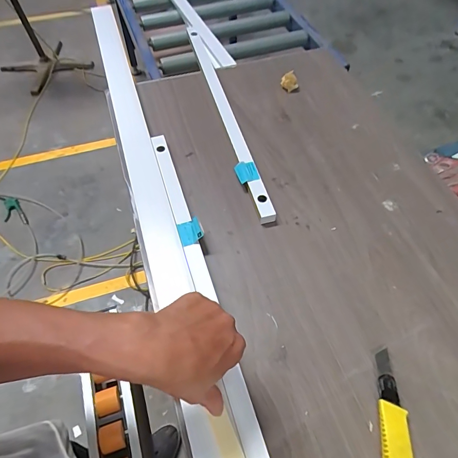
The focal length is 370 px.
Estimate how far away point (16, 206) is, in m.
1.677
